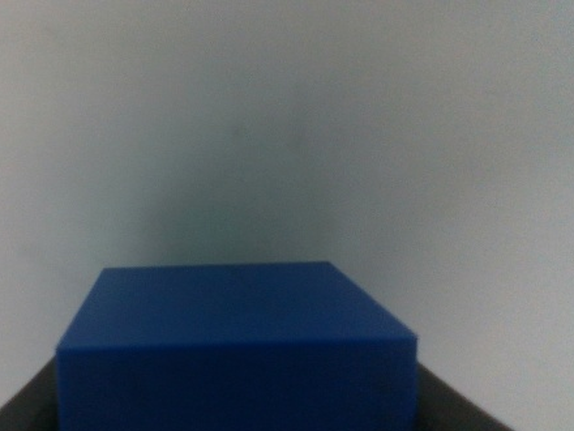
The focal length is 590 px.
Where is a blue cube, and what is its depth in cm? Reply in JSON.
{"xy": [235, 366], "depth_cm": 9.3}
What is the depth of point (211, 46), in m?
0.14
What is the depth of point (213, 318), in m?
0.11
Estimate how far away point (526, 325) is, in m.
0.16
